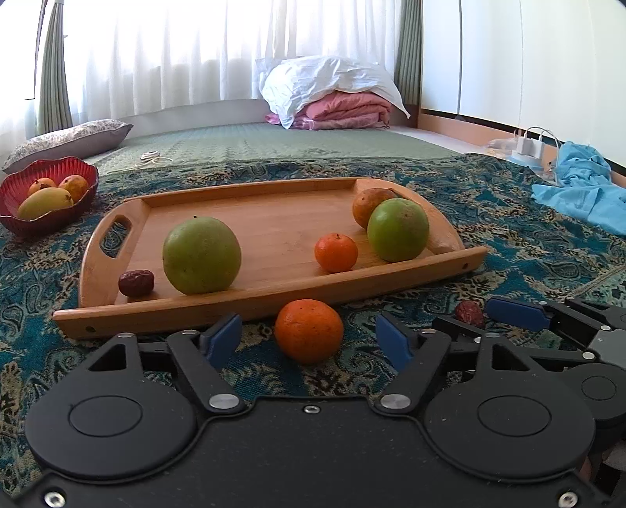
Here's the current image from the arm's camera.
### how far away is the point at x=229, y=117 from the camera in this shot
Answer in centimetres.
Close to 152.5 cm.

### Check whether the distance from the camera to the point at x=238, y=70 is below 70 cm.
no

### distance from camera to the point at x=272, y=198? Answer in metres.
That's 0.399 m.

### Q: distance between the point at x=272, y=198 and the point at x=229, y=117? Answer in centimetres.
About 138.2 cm, straight-line.

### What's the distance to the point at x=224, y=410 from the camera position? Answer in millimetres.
Somewhere near 56 mm.

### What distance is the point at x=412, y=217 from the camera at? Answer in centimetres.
Its depth is about 23.7 cm.

